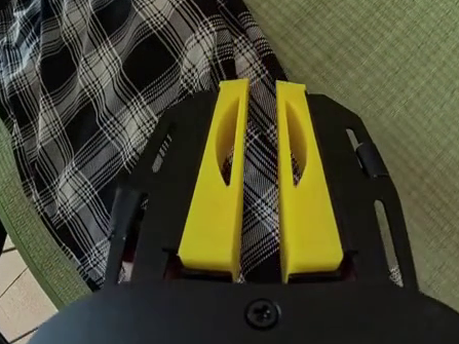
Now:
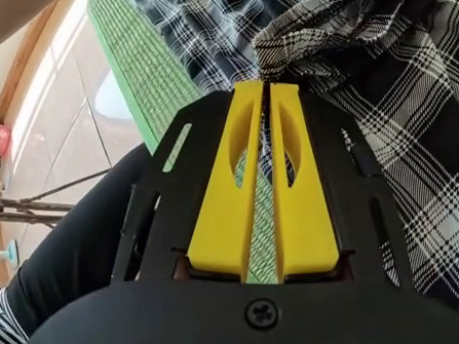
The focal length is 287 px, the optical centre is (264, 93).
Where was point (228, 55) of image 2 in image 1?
[10, 51]
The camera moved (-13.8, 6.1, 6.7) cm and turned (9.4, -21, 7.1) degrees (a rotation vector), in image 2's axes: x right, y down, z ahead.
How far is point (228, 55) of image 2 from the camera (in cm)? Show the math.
Same point in image 1: (10, 51)
Lens distortion: too large to triangulate
Depth by eye ≈ 25.0 cm
